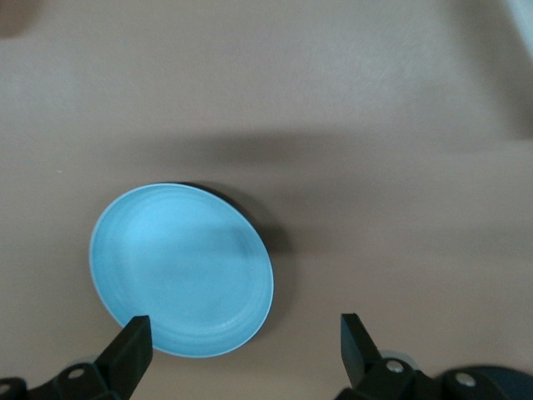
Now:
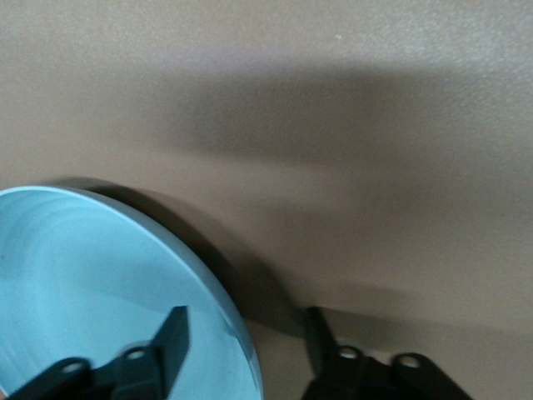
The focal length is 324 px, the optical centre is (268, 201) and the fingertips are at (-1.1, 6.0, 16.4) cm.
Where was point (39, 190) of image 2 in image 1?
[144, 188]
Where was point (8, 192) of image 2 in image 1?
[126, 194]
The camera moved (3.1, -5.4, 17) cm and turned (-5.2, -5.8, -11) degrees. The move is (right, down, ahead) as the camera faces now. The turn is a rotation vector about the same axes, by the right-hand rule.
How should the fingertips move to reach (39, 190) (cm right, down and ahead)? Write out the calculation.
Match in image 1: (144, 188)
Lens distortion: small
Without the rotation = (144, 188) rotated by (5.2, 5.8, 11) degrees = (186, 139)
Shift in x = 186 - 39 = 147 px
Pixels from centre = 186 - 268 = -82 px
Depth = (focal length * move right - pixels from centre * move ahead) / shift = (324 * 3.1 - (-82) * 17) / 147 = (1004.4 - (-1394)) / 147 = 2398.4 / 147 = 16.3 cm
Right of the camera ~ -11.7 cm
Down from the camera ~ -0.6 cm
From the fingertips = (right, down, depth) - fingertips = (-11.7, -0.6, 16.3) - (-1.1, 6.0, 16.4) = (-10.6, -6.6, -0.1) cm
Between the fingers? no
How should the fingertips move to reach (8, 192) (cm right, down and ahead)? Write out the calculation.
Match in image 1: (126, 194)
Lens distortion: small
Without the rotation = (126, 194) rotated by (5.2, 5.8, 11) degrees = (169, 142)
Shift in x = 169 - 8 = 161 px
Pixels from centre = 169 - 268 = -99 px
Depth = (focal length * move right - pixels from centre * move ahead) / shift = (324 * 3.1 - (-99) * 17) / 161 = (1004.4 - (-1683)) / 161 = 2687.4 / 161 = 16.7 cm
Right of the camera ~ -13.6 cm
Down from the camera ~ -0.5 cm
From the fingertips = (right, down, depth) - fingertips = (-13.6, -0.5, 16.7) - (-1.1, 6.0, 16.4) = (-12.5, -6.5, 0.3) cm
Between the fingers? no
